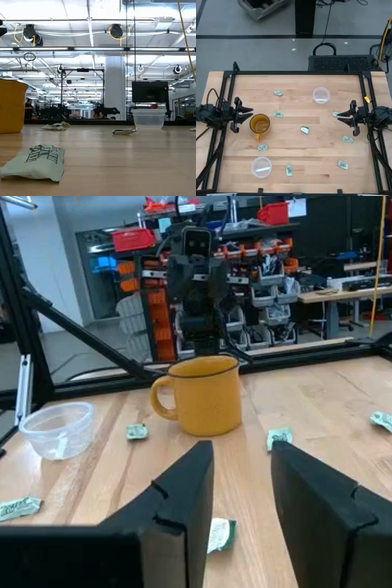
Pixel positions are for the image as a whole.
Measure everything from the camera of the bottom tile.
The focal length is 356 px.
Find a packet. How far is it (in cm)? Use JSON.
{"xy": [221, 534], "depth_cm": 32.1}
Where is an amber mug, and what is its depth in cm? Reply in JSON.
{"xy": [204, 397], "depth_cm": 48.5}
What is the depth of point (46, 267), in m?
4.88
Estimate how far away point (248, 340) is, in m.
2.34
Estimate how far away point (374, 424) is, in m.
0.48
